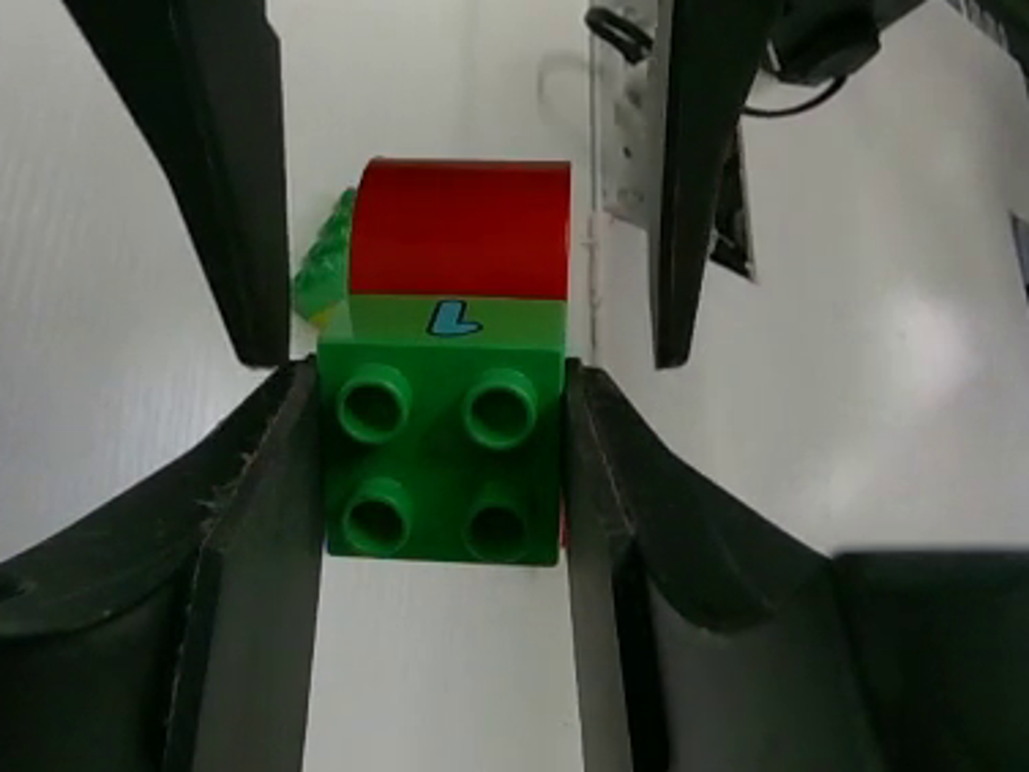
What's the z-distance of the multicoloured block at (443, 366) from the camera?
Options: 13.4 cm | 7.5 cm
13.4 cm
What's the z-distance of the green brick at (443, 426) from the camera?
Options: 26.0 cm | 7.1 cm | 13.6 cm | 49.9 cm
13.6 cm
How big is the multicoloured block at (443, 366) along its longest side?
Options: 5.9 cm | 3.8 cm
5.9 cm
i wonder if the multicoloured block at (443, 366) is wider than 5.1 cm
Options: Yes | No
No
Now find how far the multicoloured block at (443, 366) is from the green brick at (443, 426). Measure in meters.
0.008 m
